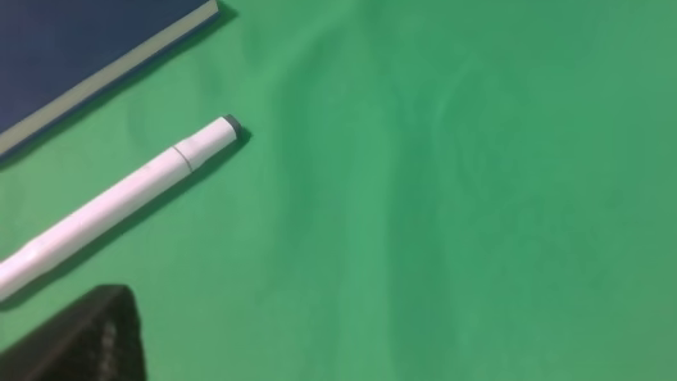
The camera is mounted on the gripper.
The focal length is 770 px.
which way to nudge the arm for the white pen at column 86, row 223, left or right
Left.

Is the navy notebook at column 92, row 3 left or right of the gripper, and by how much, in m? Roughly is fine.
Left: 0.21 metres.

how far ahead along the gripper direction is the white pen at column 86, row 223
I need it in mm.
249 millimetres.

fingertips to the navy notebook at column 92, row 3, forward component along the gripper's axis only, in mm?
395 millimetres.

